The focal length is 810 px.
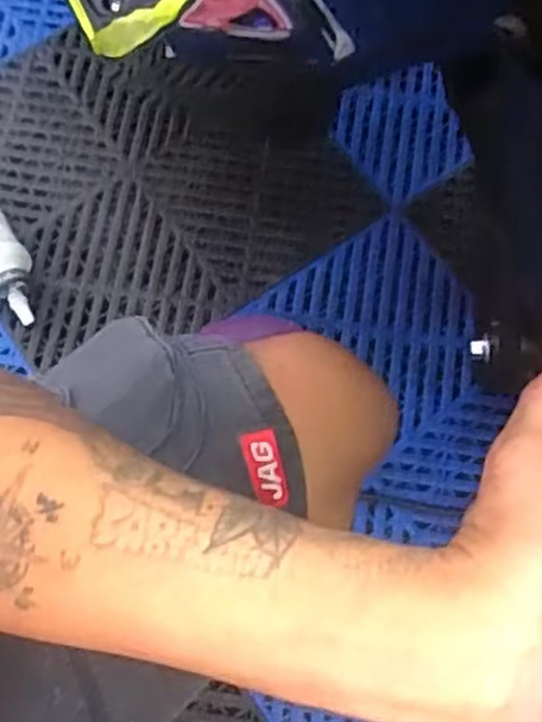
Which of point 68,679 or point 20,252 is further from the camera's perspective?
point 20,252

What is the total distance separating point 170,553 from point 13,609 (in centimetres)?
6.0

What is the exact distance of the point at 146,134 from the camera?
0.921m

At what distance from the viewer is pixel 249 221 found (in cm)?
87.8

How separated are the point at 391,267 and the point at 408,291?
0.032 m

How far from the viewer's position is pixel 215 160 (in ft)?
3.013

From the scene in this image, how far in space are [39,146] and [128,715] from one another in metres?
0.674

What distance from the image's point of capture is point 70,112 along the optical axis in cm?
92.6

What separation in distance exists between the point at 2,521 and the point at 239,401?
203 mm

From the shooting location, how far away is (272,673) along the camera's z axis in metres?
0.259

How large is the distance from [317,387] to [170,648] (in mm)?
231

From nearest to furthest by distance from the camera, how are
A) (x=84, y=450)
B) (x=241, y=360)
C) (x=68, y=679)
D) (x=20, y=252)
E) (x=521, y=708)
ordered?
(x=521, y=708)
(x=84, y=450)
(x=68, y=679)
(x=241, y=360)
(x=20, y=252)

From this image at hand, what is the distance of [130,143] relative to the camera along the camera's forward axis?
3.012 feet

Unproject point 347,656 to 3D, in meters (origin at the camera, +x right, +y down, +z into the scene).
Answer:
(0.024, 0.092, 0.251)

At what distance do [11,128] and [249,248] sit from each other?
12.29 inches

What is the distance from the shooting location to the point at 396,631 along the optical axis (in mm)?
248

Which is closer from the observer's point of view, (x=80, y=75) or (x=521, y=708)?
(x=521, y=708)

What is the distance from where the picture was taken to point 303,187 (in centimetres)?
90.5

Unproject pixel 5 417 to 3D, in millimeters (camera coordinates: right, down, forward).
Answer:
(-92, 20, 277)

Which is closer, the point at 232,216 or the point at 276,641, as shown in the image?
the point at 276,641

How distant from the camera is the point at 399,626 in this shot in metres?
0.248

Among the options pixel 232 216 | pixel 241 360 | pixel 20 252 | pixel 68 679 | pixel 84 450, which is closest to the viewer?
pixel 84 450

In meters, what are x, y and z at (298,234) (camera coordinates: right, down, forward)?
(0.030, -0.136, 0.870)
